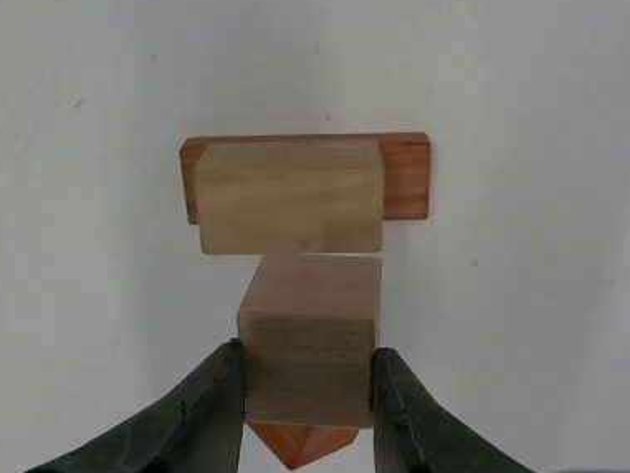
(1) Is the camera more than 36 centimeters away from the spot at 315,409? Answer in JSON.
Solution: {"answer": false}
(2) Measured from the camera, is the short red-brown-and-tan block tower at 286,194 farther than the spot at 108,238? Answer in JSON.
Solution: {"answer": false}
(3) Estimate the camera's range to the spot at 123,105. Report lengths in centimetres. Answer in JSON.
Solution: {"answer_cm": 24.0}
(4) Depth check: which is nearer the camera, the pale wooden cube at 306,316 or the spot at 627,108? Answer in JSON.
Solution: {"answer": "pale wooden cube at 306,316"}
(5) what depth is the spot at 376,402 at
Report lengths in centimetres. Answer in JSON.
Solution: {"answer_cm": 13.4}
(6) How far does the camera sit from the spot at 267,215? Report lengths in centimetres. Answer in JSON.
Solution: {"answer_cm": 20.9}
